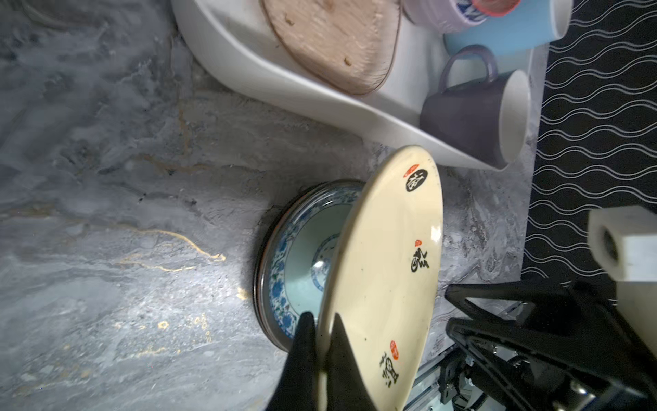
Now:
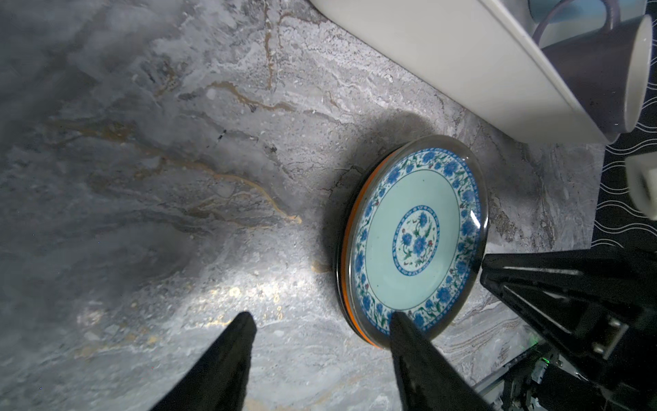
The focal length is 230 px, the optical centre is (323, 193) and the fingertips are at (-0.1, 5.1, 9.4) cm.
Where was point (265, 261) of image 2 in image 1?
[191, 295]
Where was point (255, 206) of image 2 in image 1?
[179, 252]
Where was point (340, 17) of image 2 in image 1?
[244, 90]
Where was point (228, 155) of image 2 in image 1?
[149, 213]
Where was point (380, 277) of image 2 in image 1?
[301, 297]
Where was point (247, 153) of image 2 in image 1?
[168, 209]
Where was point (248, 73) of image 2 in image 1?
[164, 143]
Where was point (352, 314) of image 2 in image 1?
[269, 332]
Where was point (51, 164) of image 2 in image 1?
out of view
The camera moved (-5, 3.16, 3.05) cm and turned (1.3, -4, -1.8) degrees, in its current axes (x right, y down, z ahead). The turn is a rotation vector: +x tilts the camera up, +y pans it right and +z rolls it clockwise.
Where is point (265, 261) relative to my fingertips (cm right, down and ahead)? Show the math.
Match in image 1: (191, 295)
Lens distortion: small
With the camera's turn undone = (191, 295) rotated by (-1.3, 4, 1.8) degrees = (207, 294)
Parallax in x = 207 - 265 = -58 px
Pixels from centre = 207 - 323 = -116 px
Depth = (focal length * move right - pixels from centre * move ahead) / parallax = (230 * (-5) - (-116) * 3.05) / (-58) = (-1150 - (-353.8)) / (-58) = -796.2 / (-58) = 13.7 cm
Right of the camera ~ -3.4 cm
Down from the camera ~ 3.7 cm
From the fingertips = (right, down, depth) - fingertips = (-3.4, 3.7, 13.7) - (-0.1, 5.1, 9.4) = (-3.3, -1.4, 4.3) cm
Is that point where the fingertips would close? no
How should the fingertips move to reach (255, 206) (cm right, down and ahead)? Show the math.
Match in image 1: (179, 252)
Lens distortion: small
With the camera's turn undone = (179, 252) rotated by (-1.3, 4, 1.8) degrees = (198, 251)
Parallax in x = 198 - 255 = -57 px
Pixels from centre = 198 - 323 = -125 px
Depth = (focal length * move right - pixels from centre * move ahead) / parallax = (230 * (-5) - (-125) * 3.05) / (-57) = (-1150 - (-381.25)) / (-57) = -768.75 / (-57) = 13.5 cm
Right of the camera = (x - centre x) * depth / focal length = (255 - 323) * 13.5 / 230 = -4.0 cm
Down from the camera = (y - centre y) * depth / focal length = (206 - 193) * 13.5 / 230 = 0.8 cm
From the fingertips = (right, down, depth) - fingertips = (-4.0, 0.8, 13.5) - (-0.1, 5.1, 9.4) = (-3.9, -4.3, 4.1) cm
Is that point where the fingertips would close? no
